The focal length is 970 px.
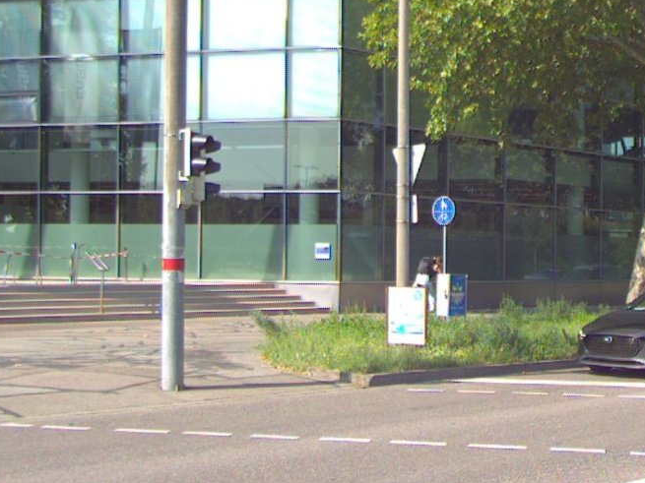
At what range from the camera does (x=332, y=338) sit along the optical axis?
48.3 feet

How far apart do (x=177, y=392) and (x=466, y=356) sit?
16.2 ft

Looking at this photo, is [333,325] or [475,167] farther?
[475,167]

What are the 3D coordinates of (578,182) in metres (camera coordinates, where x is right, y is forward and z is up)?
(10.84, 40.26, 2.39)

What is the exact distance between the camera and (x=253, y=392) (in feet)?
38.6

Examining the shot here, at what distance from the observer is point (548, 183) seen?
48198mm

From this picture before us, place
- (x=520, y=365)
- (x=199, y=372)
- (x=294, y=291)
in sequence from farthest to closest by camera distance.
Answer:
(x=294, y=291) > (x=520, y=365) > (x=199, y=372)

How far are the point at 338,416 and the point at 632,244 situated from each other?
12.9 metres

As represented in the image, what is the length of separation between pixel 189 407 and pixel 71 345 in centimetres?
570

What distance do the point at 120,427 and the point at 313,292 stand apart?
18.1 m

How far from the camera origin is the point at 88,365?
44.2ft

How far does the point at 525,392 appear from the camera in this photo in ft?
38.1

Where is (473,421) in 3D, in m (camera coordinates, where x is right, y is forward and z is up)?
(1.52, 9.58, -1.73)

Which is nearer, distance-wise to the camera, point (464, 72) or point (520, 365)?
point (520, 365)

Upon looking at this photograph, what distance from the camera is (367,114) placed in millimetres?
28208

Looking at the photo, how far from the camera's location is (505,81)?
21.2 m

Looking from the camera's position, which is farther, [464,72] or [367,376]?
[464,72]

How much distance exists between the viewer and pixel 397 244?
15145 mm

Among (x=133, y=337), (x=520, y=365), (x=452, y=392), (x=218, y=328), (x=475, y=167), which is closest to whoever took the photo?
(x=452, y=392)

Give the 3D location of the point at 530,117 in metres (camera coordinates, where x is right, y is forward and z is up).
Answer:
(4.94, 22.64, 2.82)

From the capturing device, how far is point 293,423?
30.9 ft

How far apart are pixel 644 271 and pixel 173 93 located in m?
12.6

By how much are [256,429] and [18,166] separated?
41614 millimetres
